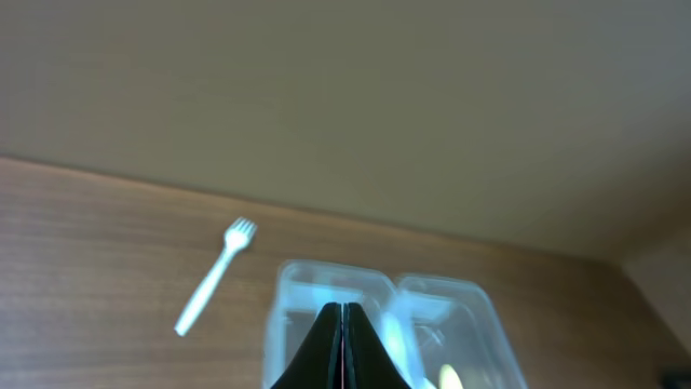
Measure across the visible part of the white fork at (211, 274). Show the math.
Actual size: about 16.8 cm
Opposite edges: (175, 327), (249, 220)
Size in the image = sqrt((249 - 175)^2 + (327 - 220)^2) = 130 px
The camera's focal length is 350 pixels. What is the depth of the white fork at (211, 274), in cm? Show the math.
Depth = focal length * actual size / size in the image = 350 * 16.8 / 130 = 45.2 cm
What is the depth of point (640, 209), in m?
0.664
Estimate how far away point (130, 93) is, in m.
0.388
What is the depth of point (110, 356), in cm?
33.0
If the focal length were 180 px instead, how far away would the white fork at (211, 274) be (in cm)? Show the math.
Depth = focal length * actual size / size in the image = 180 * 16.8 / 130 = 23.3 cm
